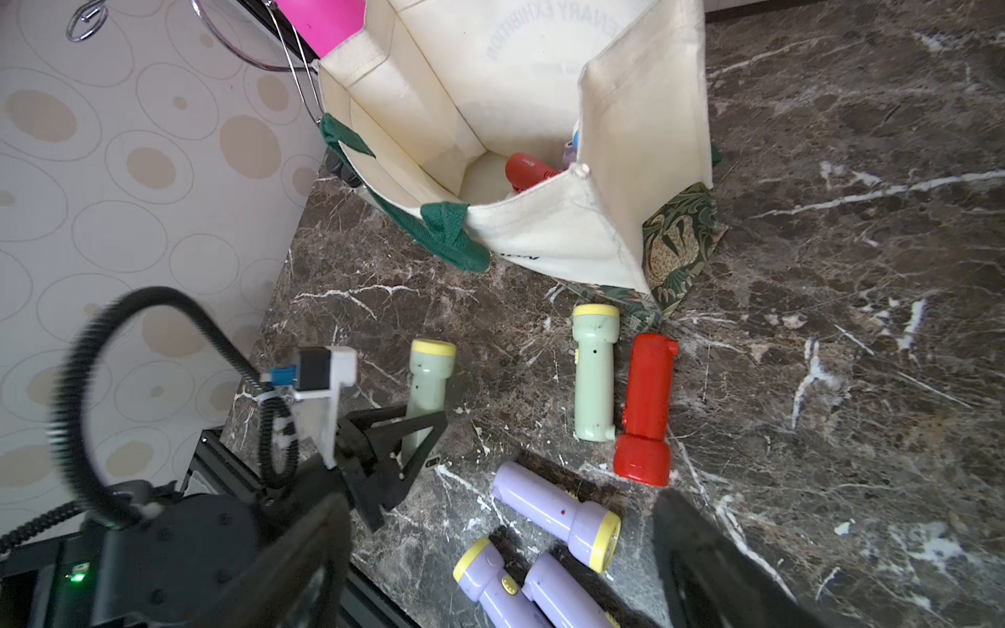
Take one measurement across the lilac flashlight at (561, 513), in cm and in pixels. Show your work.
Real span ≈ 12.0 cm
Opposite edges: (498, 471), (614, 548)
Apparent span = √((614 - 498)² + (548 - 471)²) = 139 px
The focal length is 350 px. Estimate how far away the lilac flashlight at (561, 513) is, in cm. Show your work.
Distance from the camera = focal length · real span / apparent span = 350 · 12.0 / 139 = 30.2 cm
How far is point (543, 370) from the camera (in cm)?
39.5
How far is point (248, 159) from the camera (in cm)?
67.3
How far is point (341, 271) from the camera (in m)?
0.610
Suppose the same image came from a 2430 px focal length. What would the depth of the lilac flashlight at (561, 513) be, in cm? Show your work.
Distance from the camera = focal length · real span / apparent span = 2430 · 12.0 / 139 = 209.8 cm
